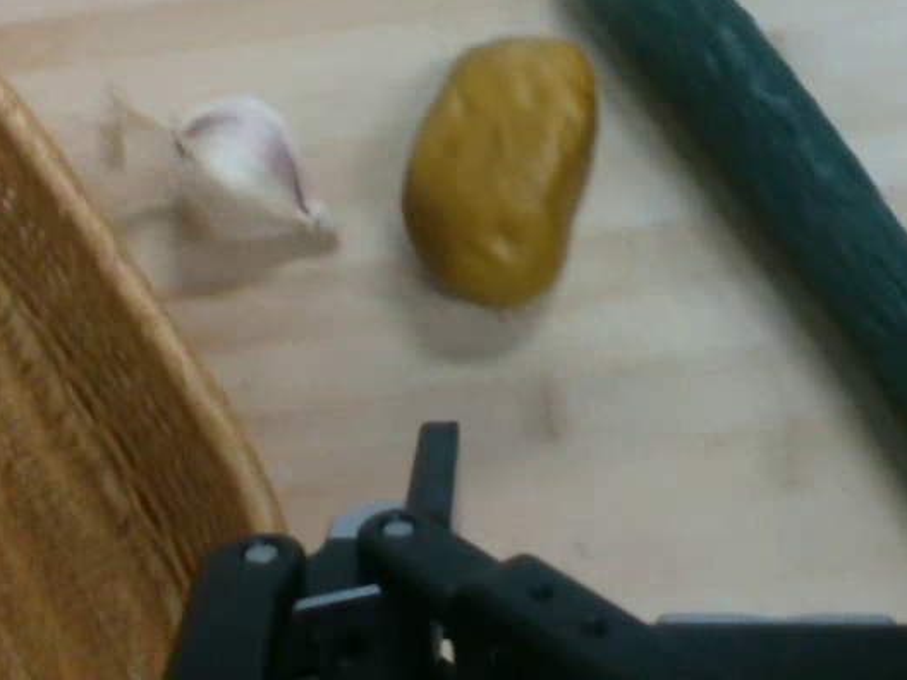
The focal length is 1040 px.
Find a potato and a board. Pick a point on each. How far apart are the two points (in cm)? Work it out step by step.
Potato: pixel (502, 151), depth ≈ 32.2 cm
Board: pixel (677, 435), depth ≈ 33.9 cm
Offset across the image ≈ 10.7 cm
Depth offset = 33.9 - 32.2 = 1.7 cm
Total distance = √(offset across the image² + depth offset²) = √(10.7² + 1.7²) = 10.8 cm
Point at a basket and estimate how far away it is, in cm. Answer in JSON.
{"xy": [109, 461], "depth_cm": 33.2}
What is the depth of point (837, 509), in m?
0.329
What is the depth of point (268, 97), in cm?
39.1
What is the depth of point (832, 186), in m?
0.323
